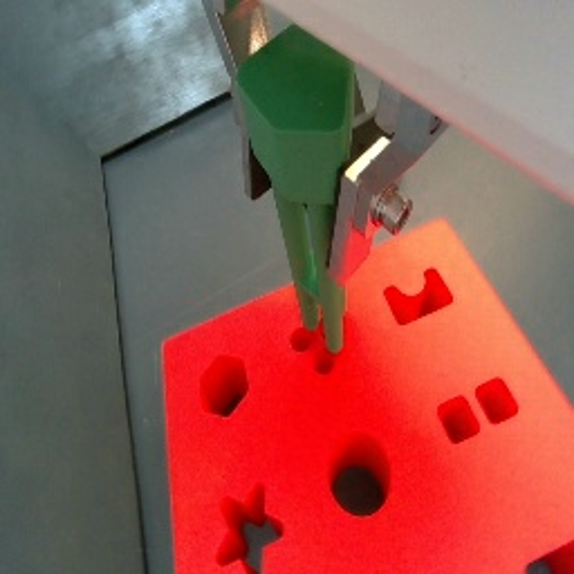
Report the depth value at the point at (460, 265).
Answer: 25.1 centimeters
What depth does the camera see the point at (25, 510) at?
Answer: 20.8 centimeters
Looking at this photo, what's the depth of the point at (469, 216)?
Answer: 33.7 centimeters
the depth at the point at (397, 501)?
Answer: 18.7 centimeters
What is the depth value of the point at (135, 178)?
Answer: 45.3 centimeters
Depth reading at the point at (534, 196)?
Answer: 33.6 centimeters
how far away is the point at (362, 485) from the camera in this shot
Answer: 23.6 centimeters
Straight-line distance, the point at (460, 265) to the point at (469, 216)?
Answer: 10.8 centimeters
